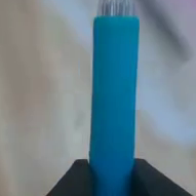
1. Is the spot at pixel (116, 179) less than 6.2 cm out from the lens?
no
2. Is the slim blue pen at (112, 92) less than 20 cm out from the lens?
yes
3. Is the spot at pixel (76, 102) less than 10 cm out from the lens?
no
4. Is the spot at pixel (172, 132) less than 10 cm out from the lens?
no
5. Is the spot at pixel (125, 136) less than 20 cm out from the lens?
yes
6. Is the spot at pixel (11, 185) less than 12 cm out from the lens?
no
